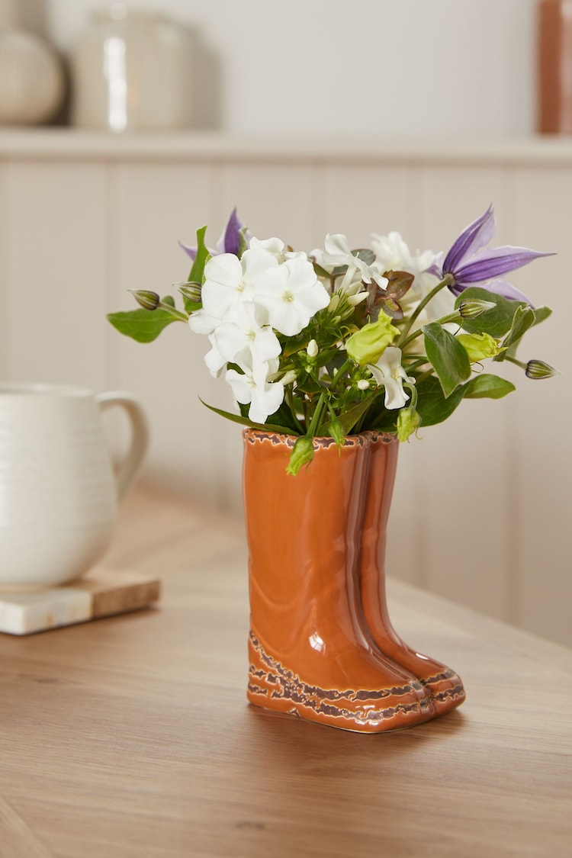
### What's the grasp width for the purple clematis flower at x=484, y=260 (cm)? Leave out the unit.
4.4

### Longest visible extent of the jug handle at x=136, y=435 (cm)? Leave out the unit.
6.3

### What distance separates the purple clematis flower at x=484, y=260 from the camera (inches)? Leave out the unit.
25.2

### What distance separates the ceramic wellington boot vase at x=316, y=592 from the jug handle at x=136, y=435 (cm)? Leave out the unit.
26.6

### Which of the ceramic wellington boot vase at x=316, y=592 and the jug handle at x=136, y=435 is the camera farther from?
jug handle

